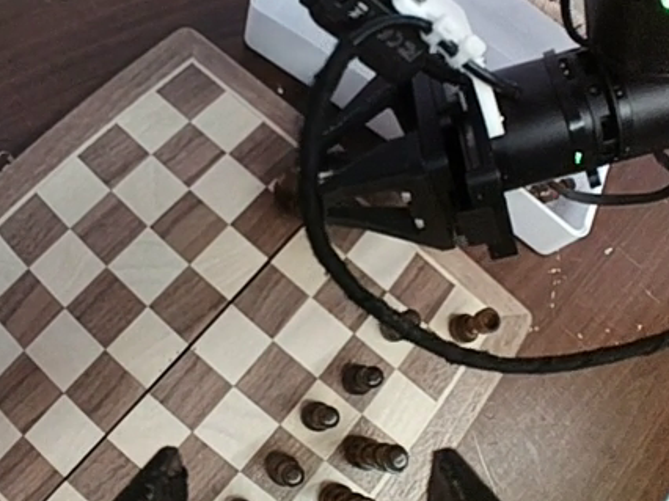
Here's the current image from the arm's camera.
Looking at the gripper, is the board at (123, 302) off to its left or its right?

Left.

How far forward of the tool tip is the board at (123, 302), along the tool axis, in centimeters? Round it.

14 cm.

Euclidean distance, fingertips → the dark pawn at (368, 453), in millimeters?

157 mm.

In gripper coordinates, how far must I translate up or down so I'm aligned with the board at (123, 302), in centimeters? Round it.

6 cm down.

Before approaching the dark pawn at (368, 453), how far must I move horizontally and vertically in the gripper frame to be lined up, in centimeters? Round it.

3 cm to the right, 12 cm down.

